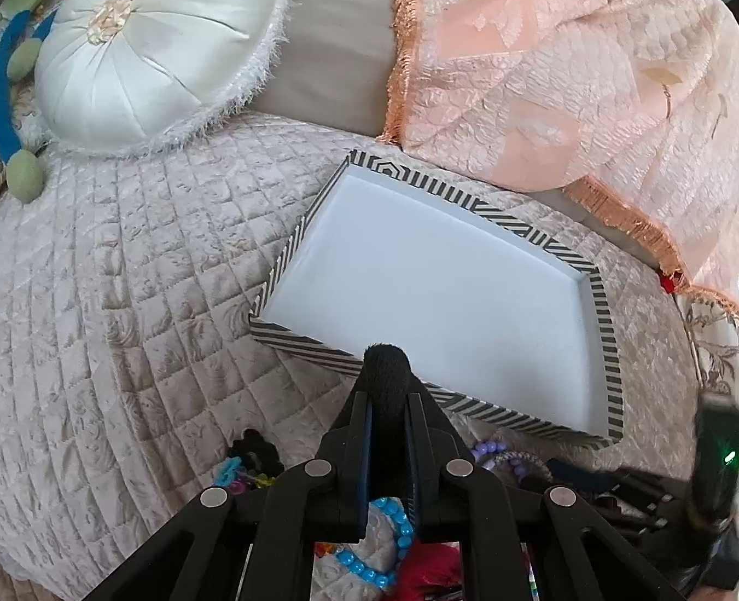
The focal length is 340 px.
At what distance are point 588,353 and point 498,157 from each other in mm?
287

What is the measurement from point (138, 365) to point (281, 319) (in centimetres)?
11.6

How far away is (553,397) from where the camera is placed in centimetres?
27.1

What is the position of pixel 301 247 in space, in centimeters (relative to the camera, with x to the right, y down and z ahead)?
(-5.9, -4.6, 28.6)

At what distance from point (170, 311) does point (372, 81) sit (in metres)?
0.39

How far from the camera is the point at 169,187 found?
0.30 metres

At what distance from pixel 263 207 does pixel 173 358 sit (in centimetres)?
17.4

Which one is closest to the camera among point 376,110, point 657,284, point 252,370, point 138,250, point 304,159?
point 252,370

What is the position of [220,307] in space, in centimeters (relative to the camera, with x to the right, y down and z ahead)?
(-11.6, 0.4, 24.6)

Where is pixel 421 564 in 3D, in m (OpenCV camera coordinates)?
(0.029, 0.156, 0.154)

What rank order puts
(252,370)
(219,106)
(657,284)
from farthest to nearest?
(657,284)
(219,106)
(252,370)

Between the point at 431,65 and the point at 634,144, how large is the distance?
0.32 metres

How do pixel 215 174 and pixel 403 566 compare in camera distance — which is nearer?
pixel 403 566

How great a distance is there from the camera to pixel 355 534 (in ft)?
0.19

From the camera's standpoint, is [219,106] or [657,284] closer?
[219,106]

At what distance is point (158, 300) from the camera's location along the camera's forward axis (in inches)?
9.12

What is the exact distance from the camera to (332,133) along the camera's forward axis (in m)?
0.44

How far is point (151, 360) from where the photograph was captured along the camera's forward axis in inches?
8.06

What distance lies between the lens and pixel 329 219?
1.041 ft

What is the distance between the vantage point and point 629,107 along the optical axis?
316 mm

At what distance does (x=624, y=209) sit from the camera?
42.0 cm

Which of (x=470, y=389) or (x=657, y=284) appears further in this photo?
(x=657, y=284)

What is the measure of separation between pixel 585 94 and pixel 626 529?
0.49 m
